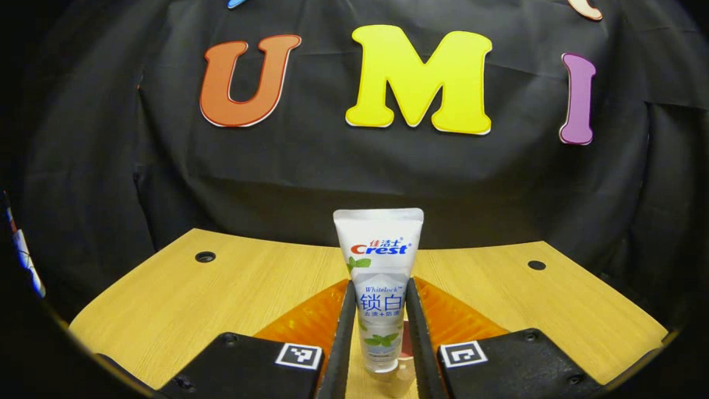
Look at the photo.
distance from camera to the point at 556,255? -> I'd say 49.3 cm.
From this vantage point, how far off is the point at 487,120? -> Its depth is about 49.9 cm.
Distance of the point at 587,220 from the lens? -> It's 51.1 cm away.
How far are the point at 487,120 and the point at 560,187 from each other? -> It's about 32.6 cm.
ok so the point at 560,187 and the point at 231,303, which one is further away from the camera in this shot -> The farther one is the point at 560,187.
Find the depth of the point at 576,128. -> The depth is 45.7 cm.
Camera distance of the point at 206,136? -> Estimated at 55.8 cm.
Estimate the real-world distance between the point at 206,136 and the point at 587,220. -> Around 114.0 cm, point to point.
